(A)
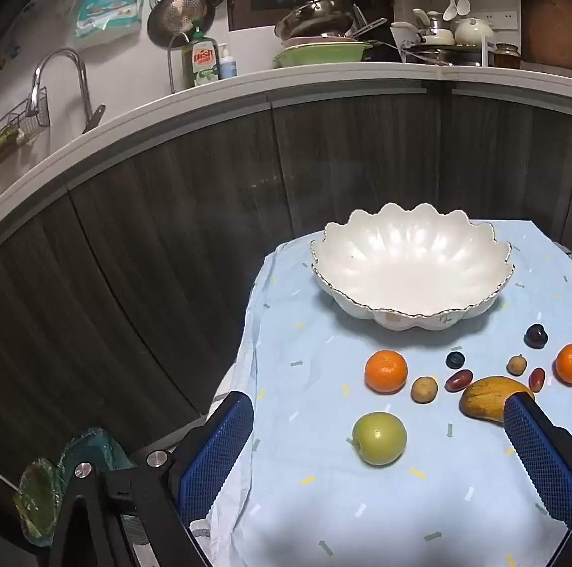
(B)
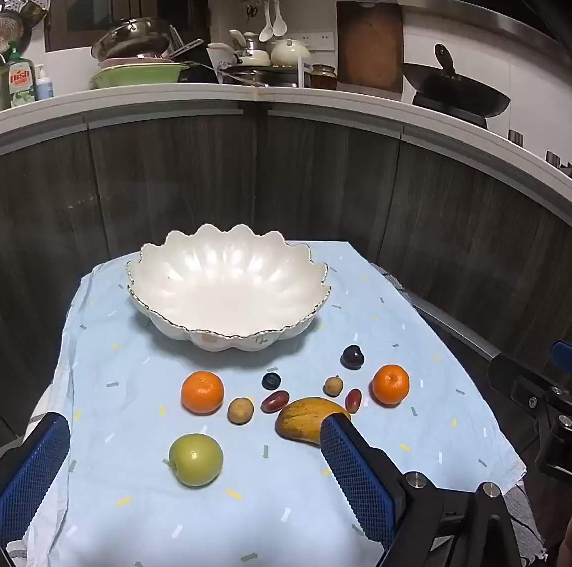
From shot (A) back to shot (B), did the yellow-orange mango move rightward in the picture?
no
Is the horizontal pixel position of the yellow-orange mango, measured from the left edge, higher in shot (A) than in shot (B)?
yes
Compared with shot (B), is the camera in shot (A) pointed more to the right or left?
left
